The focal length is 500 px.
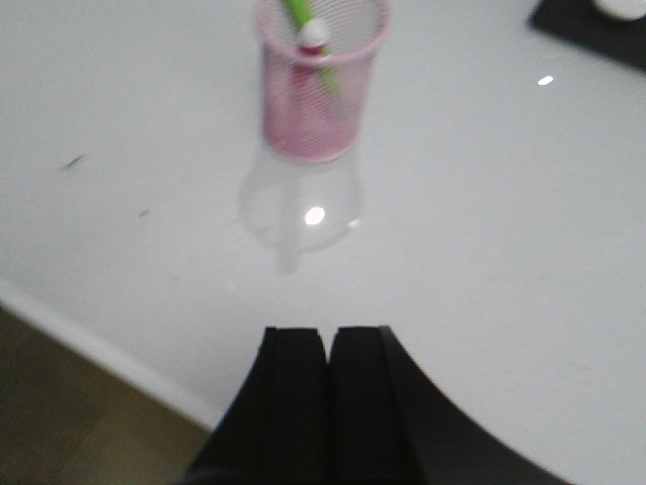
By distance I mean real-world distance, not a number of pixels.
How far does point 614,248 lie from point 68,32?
0.488m

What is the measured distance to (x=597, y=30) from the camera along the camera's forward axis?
49.1 cm

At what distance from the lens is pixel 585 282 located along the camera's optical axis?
34.9 cm

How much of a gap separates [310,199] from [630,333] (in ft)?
0.769

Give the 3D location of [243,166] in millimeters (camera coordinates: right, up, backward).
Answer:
(-59, 50, -385)

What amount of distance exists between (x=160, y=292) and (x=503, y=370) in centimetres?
22.4

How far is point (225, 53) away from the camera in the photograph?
451 mm

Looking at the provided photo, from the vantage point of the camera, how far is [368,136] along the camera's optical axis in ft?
1.340

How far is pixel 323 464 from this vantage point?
0.075m

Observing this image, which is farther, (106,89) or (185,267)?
(106,89)

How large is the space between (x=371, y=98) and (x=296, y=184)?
115 millimetres

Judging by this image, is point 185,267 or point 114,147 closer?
point 185,267

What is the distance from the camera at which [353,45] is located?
36.8cm

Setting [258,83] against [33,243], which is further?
[258,83]

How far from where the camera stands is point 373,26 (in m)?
0.342

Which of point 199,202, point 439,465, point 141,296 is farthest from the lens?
point 199,202

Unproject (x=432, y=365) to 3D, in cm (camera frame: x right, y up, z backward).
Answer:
(7.0, -8.4, -31.2)

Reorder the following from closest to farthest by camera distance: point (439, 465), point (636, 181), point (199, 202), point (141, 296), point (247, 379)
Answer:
1. point (439, 465)
2. point (247, 379)
3. point (141, 296)
4. point (199, 202)
5. point (636, 181)

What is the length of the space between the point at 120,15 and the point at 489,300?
41.1cm

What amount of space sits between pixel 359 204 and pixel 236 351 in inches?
5.51

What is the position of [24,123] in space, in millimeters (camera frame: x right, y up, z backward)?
(-232, 84, -394)

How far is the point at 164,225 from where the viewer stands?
0.353m

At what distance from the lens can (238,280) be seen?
1.098ft
